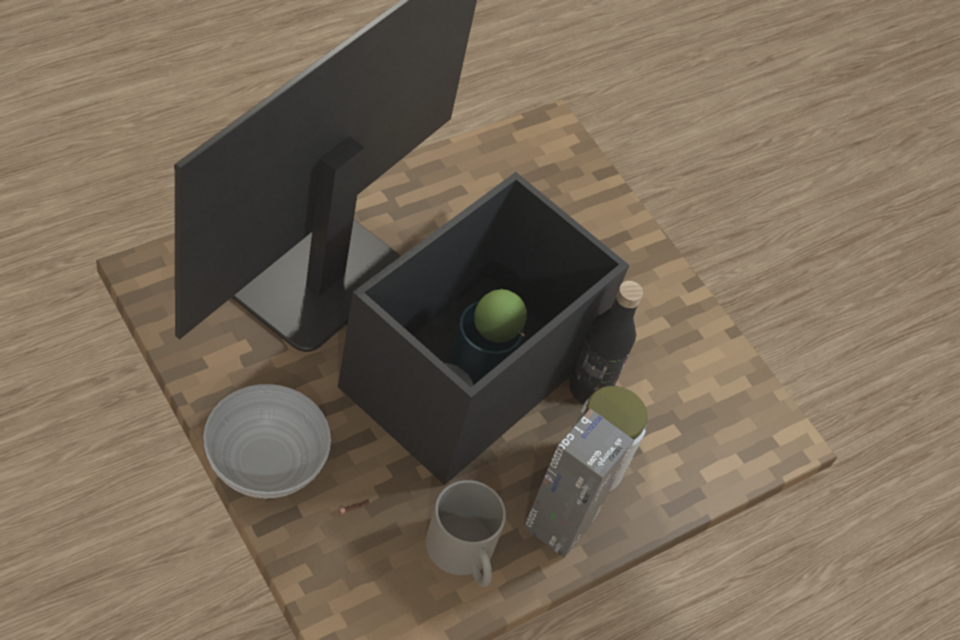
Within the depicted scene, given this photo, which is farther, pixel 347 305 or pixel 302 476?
pixel 347 305

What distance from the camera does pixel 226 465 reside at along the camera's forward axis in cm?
189.4

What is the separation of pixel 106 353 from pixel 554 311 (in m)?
1.13

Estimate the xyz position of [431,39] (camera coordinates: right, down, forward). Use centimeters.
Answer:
(-6.2, -35.7, 190.6)

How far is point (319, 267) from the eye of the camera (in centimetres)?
201.8

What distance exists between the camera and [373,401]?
1951mm

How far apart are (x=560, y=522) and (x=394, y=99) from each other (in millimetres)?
579

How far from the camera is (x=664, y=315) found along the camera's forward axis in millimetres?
2159

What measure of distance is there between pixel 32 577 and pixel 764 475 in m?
1.30

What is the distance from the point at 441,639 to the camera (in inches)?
71.75

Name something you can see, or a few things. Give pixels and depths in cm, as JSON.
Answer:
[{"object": "box", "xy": [577, 482], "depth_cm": 177.8}, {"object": "bowl", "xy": [267, 440], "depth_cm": 193.3}]

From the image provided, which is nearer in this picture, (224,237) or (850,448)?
(224,237)

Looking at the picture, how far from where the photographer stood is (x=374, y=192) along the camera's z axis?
2.20 metres

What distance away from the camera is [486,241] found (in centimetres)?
204.0

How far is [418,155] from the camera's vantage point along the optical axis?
225.4 centimetres

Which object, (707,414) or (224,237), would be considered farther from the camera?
(707,414)

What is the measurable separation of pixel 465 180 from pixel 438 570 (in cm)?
64.0

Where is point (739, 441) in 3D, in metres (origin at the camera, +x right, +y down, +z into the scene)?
(0.356, 0.167, 2.057)
